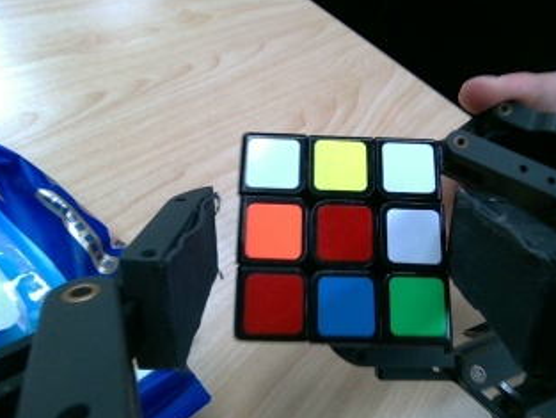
### How far is the point at (405, 326) from the point at (249, 187)? Measure in cm. Round it. Return JSON.
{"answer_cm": 5}

### Find the distance between the point at (249, 187) and the camera. Measure in cm. Round it. Return JSON.
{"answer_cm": 10}

### Camera distance of the point at (308, 57)? Measure in cm. Round it. Return JSON.
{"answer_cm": 41}

### the depth at the point at (405, 326)? Measure in cm. Round it. Return JSON.
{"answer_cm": 9}

### Which one is deeper in the image, the point at (411, 107) or the point at (526, 207)? Return JSON.
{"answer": "point at (411, 107)"}

